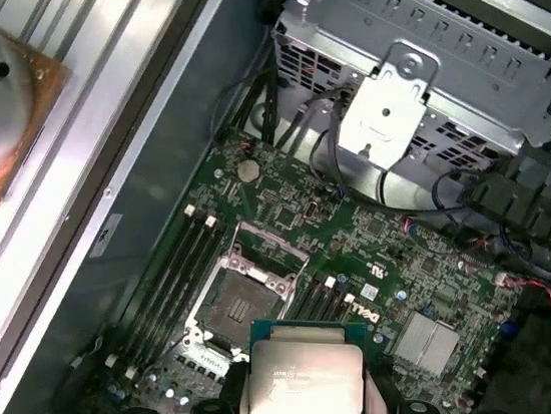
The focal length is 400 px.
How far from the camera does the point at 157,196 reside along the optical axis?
12.03 inches

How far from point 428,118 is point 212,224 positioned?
191 mm

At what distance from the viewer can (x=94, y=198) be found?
0.693 feet

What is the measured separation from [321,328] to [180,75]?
14.9cm

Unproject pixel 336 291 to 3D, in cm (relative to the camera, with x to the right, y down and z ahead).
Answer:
(5.2, 7.3, 34.0)

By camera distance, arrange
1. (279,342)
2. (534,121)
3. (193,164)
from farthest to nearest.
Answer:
1. (193,164)
2. (534,121)
3. (279,342)

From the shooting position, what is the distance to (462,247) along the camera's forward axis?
0.34m

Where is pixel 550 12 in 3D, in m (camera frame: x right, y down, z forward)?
(0.151, -0.107, 0.215)

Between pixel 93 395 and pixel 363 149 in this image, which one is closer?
pixel 363 149

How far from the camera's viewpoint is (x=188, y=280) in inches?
14.05

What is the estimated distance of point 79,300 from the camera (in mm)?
262

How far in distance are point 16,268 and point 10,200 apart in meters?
0.07

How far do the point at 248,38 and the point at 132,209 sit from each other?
16.4cm

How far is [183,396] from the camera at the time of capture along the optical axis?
34.8 centimetres

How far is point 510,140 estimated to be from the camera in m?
0.27

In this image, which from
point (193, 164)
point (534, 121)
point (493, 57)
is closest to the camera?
point (534, 121)

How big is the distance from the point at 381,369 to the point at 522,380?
219 millimetres

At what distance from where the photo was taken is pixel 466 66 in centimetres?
27.6

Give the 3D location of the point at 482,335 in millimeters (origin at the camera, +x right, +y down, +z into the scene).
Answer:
(185, 115, 345)

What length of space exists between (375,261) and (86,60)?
339 millimetres

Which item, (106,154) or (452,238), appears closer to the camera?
(106,154)

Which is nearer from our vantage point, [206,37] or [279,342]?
[279,342]

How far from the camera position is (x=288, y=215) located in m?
0.36
